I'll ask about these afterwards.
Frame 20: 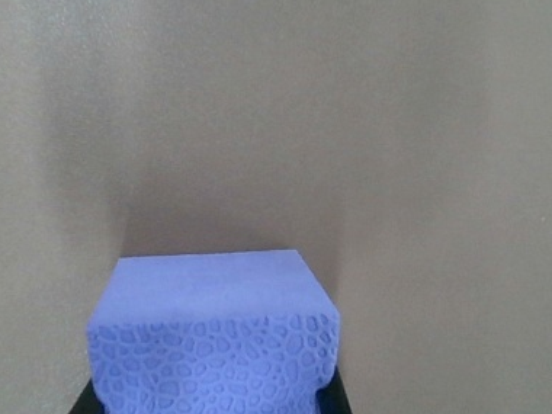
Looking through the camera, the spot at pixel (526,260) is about 20.9 centimetres away.
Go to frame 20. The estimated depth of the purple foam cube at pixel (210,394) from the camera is 13.2 centimetres.
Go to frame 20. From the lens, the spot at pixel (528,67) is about 19.5 centimetres away.
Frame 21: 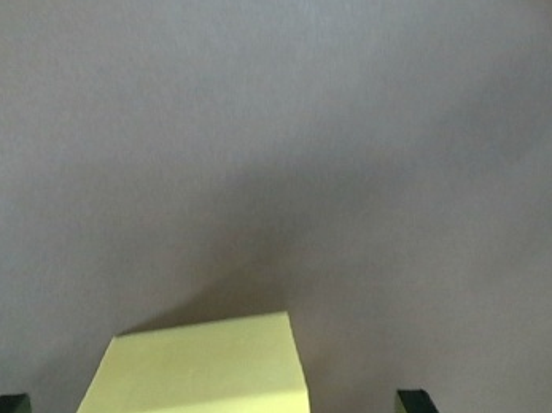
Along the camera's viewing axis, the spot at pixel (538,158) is 21.9 centimetres out.
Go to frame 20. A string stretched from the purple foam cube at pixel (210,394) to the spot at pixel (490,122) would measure 13.3 centimetres.
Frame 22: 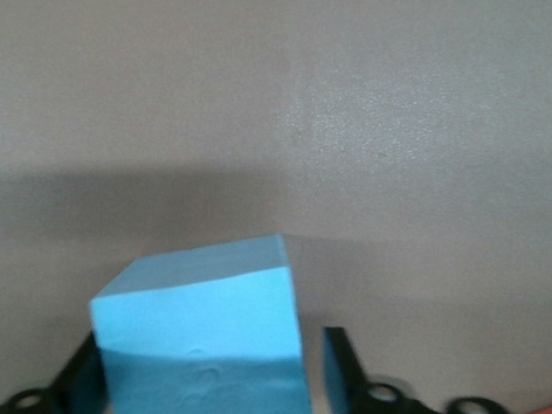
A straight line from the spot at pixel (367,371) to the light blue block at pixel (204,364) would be 9.2 centimetres long.
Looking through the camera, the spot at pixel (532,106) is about 19.3 centimetres away.
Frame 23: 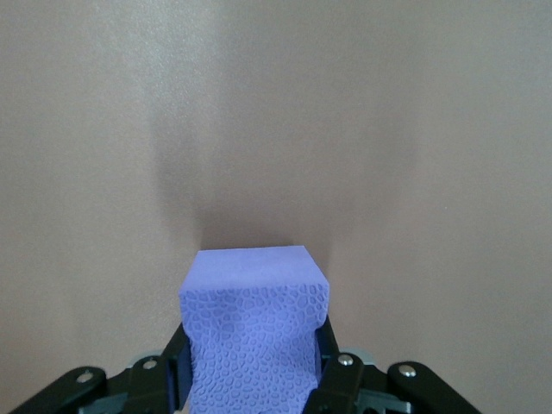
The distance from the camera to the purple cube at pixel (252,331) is 13.0 centimetres.
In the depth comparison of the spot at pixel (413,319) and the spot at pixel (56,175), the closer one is the spot at pixel (56,175).
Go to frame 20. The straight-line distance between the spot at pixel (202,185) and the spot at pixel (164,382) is 7.4 centimetres.
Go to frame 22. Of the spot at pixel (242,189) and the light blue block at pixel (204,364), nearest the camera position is the light blue block at pixel (204,364).
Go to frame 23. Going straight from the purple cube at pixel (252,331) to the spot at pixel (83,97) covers 14.7 centimetres.
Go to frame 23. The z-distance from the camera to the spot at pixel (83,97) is 17.3 centimetres.
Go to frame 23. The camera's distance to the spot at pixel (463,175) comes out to 20.0 centimetres.
